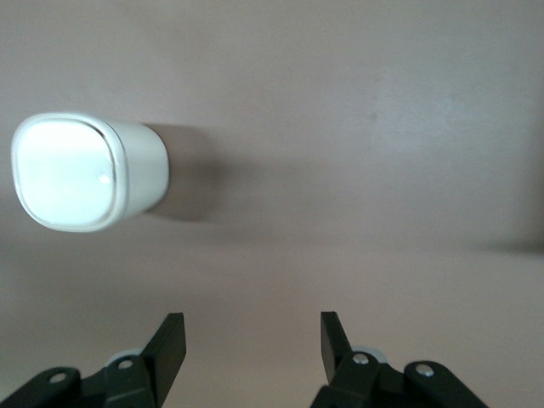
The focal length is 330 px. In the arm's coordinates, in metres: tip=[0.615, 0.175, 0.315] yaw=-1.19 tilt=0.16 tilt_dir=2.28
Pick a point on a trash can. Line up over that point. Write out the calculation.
Trash can: at (86, 172)
Going straight down, the gripper lands at: (302, 202)
Gap right in the image ≈ -0.221 m
Gap up in the image ≈ 0.056 m
Image right, in the arm's axes = (cos(yaw), sin(yaw)) = (cos(-1.19), sin(-1.19)) = (0.372, -0.928)
Image up, in the arm's axes = (-sin(yaw), cos(yaw)) = (0.928, 0.372)
Move = gap right * image right + gap up * image up = -0.221 * (0.372, -0.928) + 0.056 * (0.928, 0.372) = (-0.030, 0.226) m
Target = tip + move = (0.615, 0.175) + (-0.030, 0.226) = (0.585, 0.401) m
Distance to move = sqrt((-0.030)^2 + 0.226^2) = 0.228 m
Lined up before the move (within 0.02 m)? 0.228 >= 0.02, so no
